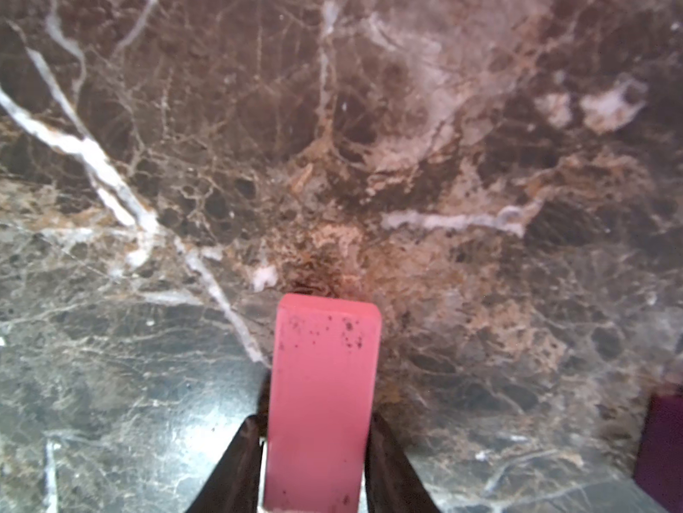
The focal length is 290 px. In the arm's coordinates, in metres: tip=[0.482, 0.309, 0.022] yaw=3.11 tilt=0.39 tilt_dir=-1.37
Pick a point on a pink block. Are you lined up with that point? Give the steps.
Pink block: pixel (323, 355)
Spot straight below the gripper: (311, 427)
Error right in the image ≈ 0.004 m
Error up in the image ≈ 0.028 m
Image right, in the arm's axes = (cos(yaw), sin(yaw)) = (cos(3.11), sin(3.11)) = (-1.000, 0.032)
Image up, in the arm's axes = (-sin(yaw), cos(yaw)) = (-0.032, -1.000)
Move = error right * image right + error up * image up = 0.004 * (-1.000, 0.032) + 0.028 * (-0.032, -1.000) = (-0.005, -0.028) m
New position = tip + move = (0.482, 0.309) + (-0.005, -0.028) = (0.477, 0.281) m
Distance to move = sqrt((-0.005)^2 + (-0.028)^2) = 0.028 m
Lined up (within 0.02 m)? 0.028 >= 0.02, so no
